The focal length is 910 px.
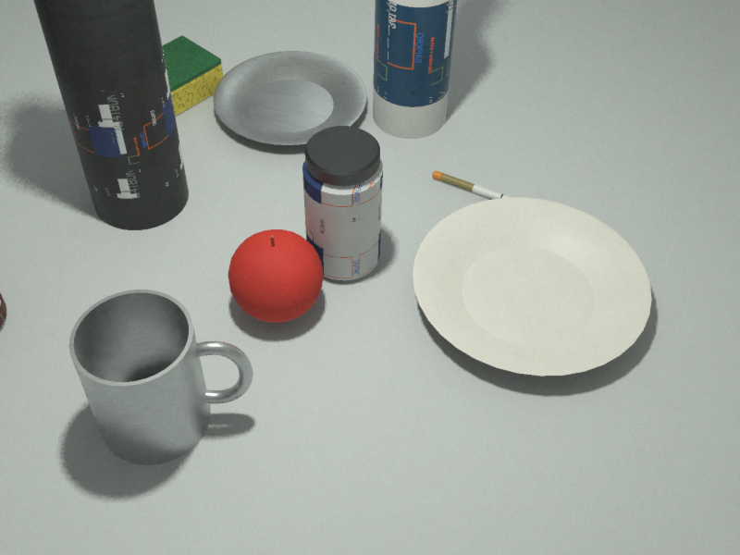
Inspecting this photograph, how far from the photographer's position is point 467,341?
28.53 inches

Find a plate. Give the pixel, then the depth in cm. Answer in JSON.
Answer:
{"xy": [532, 286], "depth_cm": 78.2}

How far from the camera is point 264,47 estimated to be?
1018mm

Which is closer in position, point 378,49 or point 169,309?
point 169,309

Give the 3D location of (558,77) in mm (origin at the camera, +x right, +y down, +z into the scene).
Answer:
(206, -219, 990)

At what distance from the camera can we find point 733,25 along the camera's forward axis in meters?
1.06

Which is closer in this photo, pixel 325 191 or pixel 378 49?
pixel 325 191

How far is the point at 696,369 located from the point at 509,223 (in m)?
0.20

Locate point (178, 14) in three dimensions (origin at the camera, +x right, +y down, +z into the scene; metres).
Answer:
(-0.225, -0.308, 1.060)

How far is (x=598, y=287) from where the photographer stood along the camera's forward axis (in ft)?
2.56

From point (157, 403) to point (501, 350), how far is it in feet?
0.91

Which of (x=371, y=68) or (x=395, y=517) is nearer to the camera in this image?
(x=395, y=517)

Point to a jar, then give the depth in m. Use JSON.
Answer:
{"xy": [343, 200], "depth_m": 0.709}

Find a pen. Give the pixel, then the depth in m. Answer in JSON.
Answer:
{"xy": [467, 186], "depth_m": 0.861}

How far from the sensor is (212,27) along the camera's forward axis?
1043mm

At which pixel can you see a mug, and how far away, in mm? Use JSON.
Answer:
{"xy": [141, 351], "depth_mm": 692}

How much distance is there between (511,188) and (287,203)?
21.5 cm

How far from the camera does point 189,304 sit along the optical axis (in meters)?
0.77

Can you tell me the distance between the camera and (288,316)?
727 mm

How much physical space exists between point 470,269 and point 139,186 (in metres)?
0.30

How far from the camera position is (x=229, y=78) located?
3.132 feet
